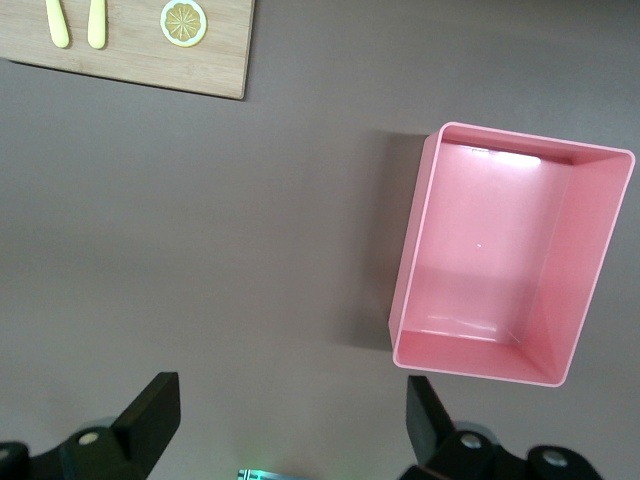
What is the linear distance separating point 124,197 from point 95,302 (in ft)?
0.584

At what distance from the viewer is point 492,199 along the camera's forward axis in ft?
1.855

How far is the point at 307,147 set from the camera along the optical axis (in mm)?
553

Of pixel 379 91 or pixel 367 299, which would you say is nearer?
pixel 379 91

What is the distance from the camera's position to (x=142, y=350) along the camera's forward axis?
0.624m

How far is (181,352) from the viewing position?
24.59 inches

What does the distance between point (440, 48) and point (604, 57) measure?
0.738ft

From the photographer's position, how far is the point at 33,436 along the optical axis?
66.1 centimetres

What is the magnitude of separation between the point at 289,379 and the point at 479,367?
0.295 m

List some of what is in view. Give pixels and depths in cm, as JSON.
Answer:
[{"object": "bin", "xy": [412, 250], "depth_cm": 50.4}]

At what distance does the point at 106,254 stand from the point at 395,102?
485 mm

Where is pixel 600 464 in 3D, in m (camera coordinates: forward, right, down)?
(0.664, 0.480, 0.385)

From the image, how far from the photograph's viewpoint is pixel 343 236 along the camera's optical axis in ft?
1.907

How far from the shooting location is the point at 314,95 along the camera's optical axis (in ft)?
1.760

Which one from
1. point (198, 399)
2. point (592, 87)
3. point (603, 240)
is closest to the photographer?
point (603, 240)

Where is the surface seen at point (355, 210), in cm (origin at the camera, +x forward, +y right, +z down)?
(57.3, 4.9, -4.6)

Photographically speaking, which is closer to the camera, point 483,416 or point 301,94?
point 301,94

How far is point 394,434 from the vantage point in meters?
0.657
